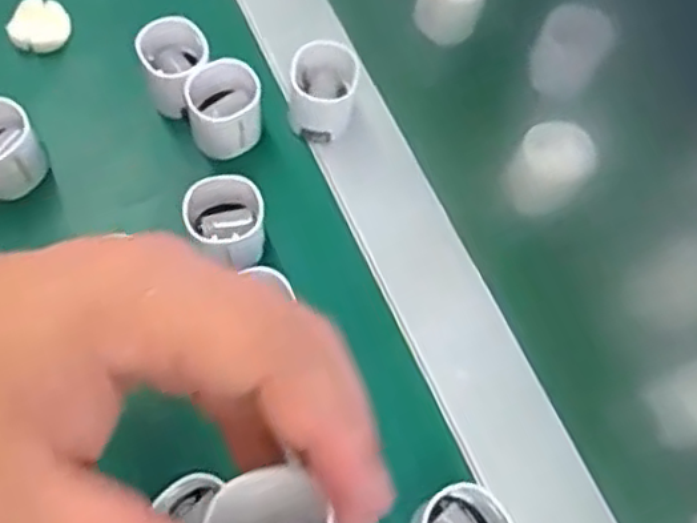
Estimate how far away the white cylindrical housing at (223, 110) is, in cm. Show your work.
Edges: (223, 58), (223, 161)
Real size ≈ 4.4 cm
Size in the image = 161 − 58 = 103 px
Focal length ≈ 840 px
Depth = focal length × real size ÷ size in the image = 840 × 4.4 ÷ 103 = 35.9 cm
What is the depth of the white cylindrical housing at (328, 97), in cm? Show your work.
Edges: (323, 39), (323, 142)
Real size ≈ 4.5 cm
Size in the image = 142 − 39 = 103 px
Depth = focal length × real size ÷ size in the image = 840 × 4.5 ÷ 103 = 36.7 cm
